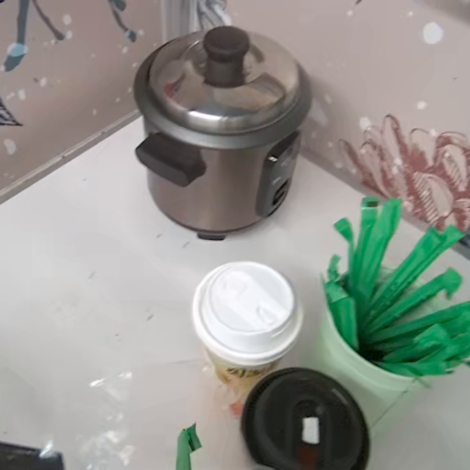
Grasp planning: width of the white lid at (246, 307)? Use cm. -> ~8.6 centimeters
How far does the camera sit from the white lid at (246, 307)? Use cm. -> ~37.0 centimeters
